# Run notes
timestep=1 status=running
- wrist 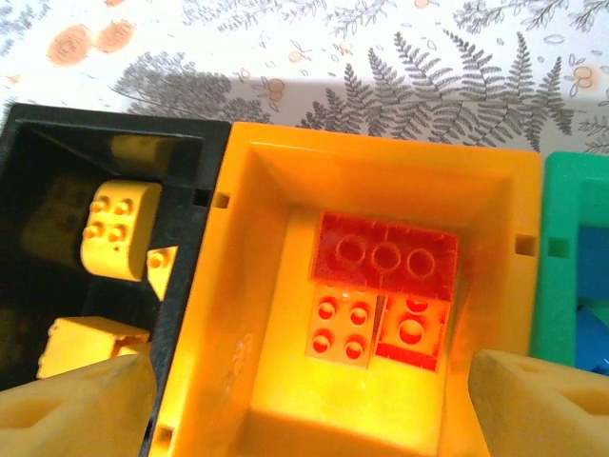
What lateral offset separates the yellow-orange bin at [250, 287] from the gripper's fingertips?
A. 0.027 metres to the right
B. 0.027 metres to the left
B
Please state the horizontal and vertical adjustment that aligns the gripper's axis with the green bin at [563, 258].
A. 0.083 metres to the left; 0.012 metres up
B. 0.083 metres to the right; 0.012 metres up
B
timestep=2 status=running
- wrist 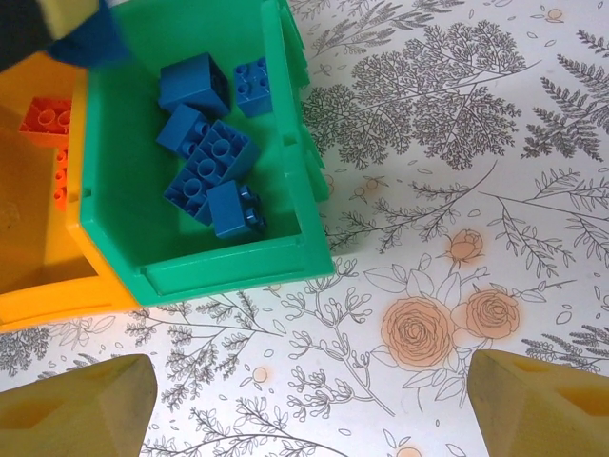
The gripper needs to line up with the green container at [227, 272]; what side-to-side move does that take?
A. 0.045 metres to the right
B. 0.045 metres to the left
B
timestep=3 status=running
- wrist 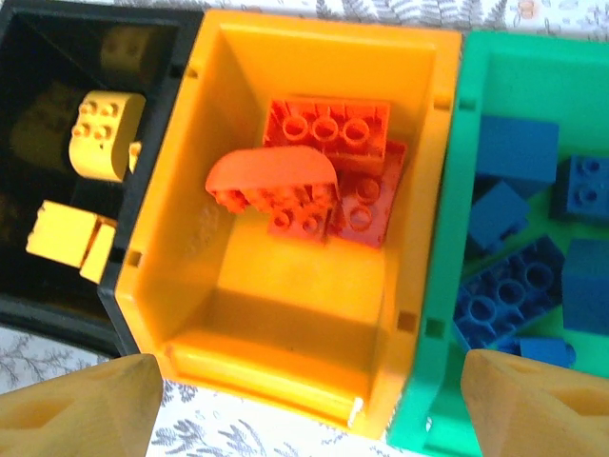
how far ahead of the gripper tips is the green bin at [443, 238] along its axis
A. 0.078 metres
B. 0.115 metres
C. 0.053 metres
C
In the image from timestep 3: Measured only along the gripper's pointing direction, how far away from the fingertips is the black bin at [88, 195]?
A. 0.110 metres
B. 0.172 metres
B
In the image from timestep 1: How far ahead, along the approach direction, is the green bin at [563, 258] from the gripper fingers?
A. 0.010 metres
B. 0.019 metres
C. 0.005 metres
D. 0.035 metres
D
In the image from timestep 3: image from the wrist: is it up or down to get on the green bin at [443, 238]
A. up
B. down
A
